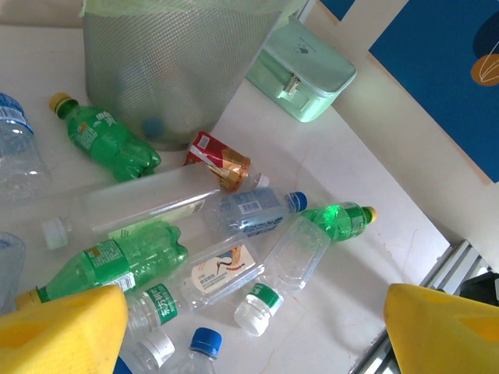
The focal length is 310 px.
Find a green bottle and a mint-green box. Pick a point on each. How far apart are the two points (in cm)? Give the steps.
Green bottle: pixel (96, 132), depth: about 37.6 cm
Mint-green box: pixel (297, 69), depth: about 61.7 cm
Gap in the image plane: about 33.2 cm
Depth gap = 61.7 - 37.6 = 24.1 cm
Distance = sqrt(gap in the image plane^2 + depth gap^2) = sqrt(33.2^2 + 24.1^2) = 41.0 cm
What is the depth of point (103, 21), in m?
0.32
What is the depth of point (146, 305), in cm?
30.3
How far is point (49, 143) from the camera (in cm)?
40.1
